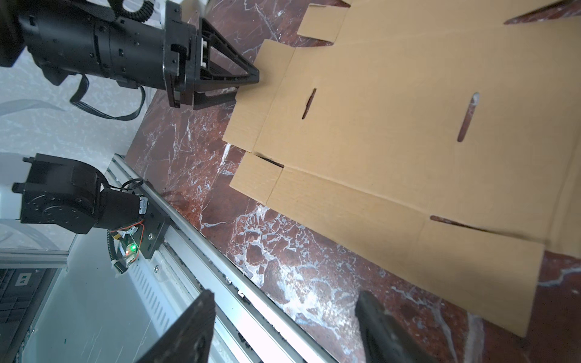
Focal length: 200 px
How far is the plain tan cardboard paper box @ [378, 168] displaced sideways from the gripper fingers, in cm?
Close to 8.6cm right.
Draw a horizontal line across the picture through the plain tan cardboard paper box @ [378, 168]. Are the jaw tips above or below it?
The jaw tips appear below the plain tan cardboard paper box @ [378, 168] in the picture.
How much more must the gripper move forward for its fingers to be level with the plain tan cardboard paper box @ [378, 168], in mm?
Still 104mm.
